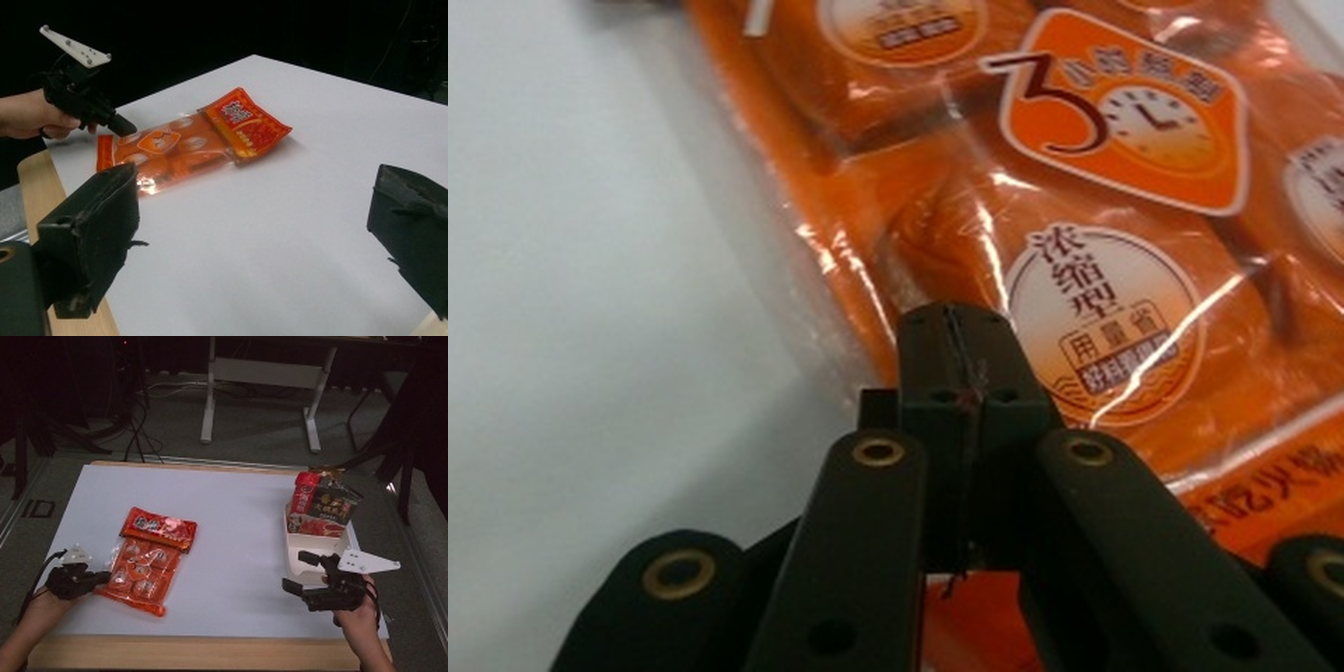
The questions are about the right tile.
How much more distant from the viewpoint is the spot at pixel (1320,458) than the spot at pixel (818,620)? I need it in cm. Number only. 5.1
Estimate the distance between the camera and the bag at (1138,281). I need it in cm. Number only. 10.1
How much distance separates the camera from the spot at pixel (878,219)? I need it in cm. Number only. 10.4
How far do you reckon the bag at (1138,281) is from the spot at pixel (1320,458)? I need it in cm. Number only. 4.2
Depth reading at the spot at pixel (799,353)? I need it in cm. Number only. 10.2
Say the depth of the spot at pixel (1281,211). I need it in cm. Number only. 11.3
What's the depth to the spot at pixel (1315,276)? I need it in cm. Number only. 10.9
